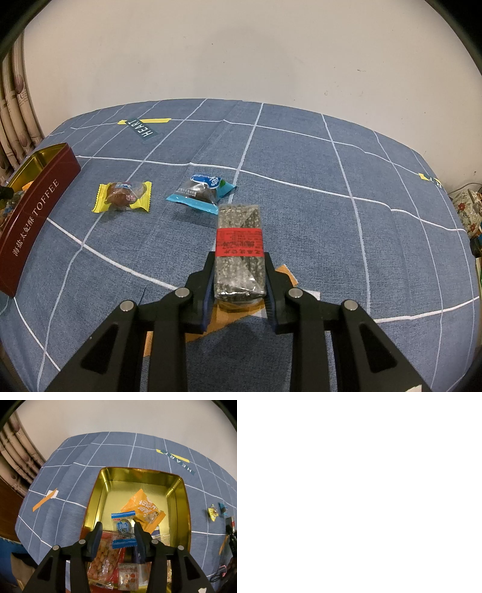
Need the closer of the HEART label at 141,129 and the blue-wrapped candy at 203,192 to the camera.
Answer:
blue-wrapped candy
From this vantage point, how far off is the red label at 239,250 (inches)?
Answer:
3.8
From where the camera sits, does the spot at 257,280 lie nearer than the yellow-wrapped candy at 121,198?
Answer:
yes
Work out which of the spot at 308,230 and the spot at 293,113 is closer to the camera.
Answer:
spot at 308,230
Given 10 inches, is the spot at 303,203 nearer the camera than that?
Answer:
yes
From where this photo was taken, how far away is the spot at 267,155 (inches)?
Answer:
8.5
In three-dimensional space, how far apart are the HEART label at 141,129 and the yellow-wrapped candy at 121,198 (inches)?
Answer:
7.6
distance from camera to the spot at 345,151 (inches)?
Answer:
9.2
